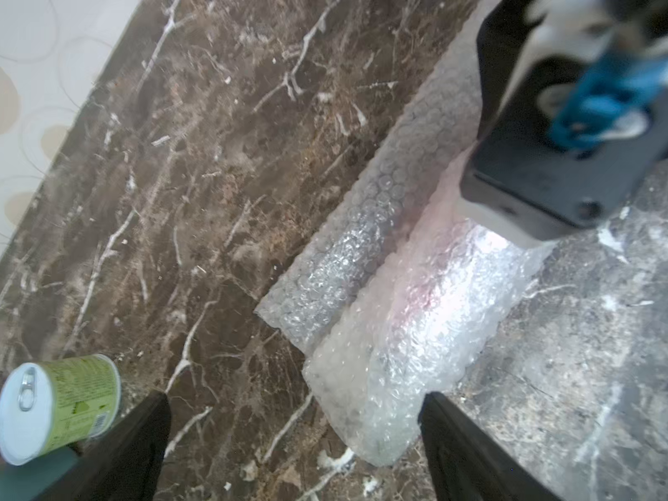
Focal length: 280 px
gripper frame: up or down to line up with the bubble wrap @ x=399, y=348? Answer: down
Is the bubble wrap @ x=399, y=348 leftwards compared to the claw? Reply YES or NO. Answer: NO
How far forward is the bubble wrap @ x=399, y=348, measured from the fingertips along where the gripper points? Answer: 0.046 m
